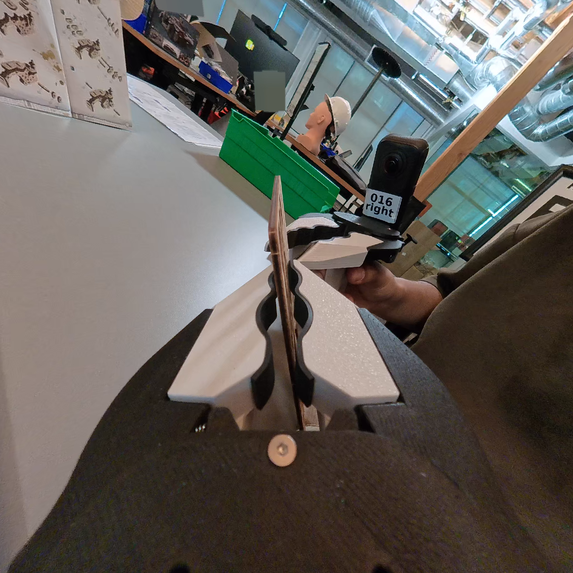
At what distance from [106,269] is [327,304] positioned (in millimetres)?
176

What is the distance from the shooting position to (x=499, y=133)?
3.916 meters

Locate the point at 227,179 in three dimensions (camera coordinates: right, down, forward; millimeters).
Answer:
(-124, -223, 502)

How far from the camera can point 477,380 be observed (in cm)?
24.6

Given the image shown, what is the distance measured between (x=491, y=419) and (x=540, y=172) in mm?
5997

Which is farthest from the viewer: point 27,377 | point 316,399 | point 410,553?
point 27,377

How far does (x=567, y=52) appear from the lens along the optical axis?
6.381 feet

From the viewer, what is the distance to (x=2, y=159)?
19.9cm

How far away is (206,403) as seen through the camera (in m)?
0.063

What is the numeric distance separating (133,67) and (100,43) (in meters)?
2.528

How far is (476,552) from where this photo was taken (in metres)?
0.038

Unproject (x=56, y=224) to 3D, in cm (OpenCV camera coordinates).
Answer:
(-17.6, -4.7, 18.4)

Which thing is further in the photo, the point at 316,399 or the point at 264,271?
the point at 264,271

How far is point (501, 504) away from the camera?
47 mm

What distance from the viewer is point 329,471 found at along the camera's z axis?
0.047 meters

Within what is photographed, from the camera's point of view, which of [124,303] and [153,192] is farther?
[153,192]

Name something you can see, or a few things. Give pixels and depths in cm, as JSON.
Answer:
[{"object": "thin laser-cut wooden sheet", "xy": [276, 217], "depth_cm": 10.1}, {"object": "green bin", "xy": [272, 167], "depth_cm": 54.6}, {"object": "grey table", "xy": [93, 248], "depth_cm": 18.9}]

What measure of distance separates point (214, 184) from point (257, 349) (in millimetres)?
431
